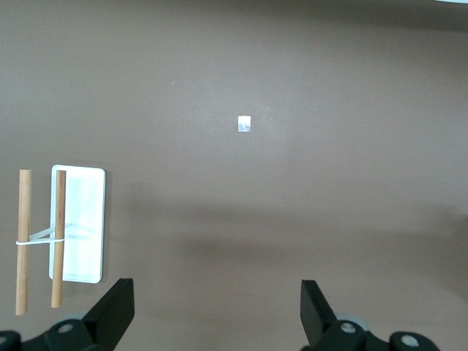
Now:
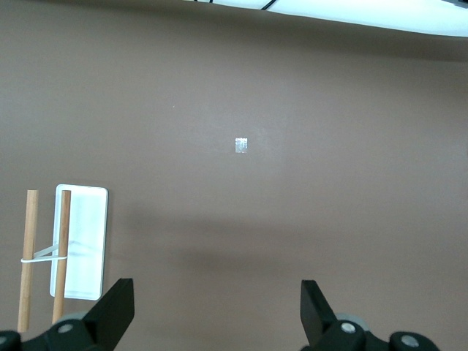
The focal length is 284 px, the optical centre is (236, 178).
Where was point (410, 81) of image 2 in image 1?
[424, 55]
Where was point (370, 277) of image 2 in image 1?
[375, 260]
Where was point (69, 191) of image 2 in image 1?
[64, 172]
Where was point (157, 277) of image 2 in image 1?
[158, 260]
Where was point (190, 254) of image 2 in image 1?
[191, 237]
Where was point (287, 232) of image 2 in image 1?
[291, 215]
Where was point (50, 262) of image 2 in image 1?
[47, 244]
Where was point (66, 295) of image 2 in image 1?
[64, 278]
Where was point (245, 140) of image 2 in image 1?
[248, 118]
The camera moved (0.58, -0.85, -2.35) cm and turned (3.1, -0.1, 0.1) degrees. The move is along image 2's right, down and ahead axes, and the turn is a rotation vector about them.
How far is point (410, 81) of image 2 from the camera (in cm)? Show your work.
Match in image 1: (424, 55)
Lens distortion: small
Without the rotation = (424, 55) rotated by (-3.1, 0.1, -0.1) degrees = (420, 72)
Shift in x = 420 - 410 = 10 px
Pixels from centre = 420 - 236 = 184 px
Depth = (focal length × move right - pixels from centre × move ahead) / shift = (284 × 0.58 - 184 × (-2.35)) / 10 = (164.72 - (-432.4)) / 10 = 597.12 / 10 = 59.7 cm
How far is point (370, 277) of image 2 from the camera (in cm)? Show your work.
Match in image 1: (375, 260)
Lens distortion: small
Without the rotation = (375, 260) rotated by (-3.1, 0.1, -0.1) degrees = (378, 277)
Shift in x = 378 - 370 = 8 px, too small to triangulate
Depth ≈ 60.8 cm
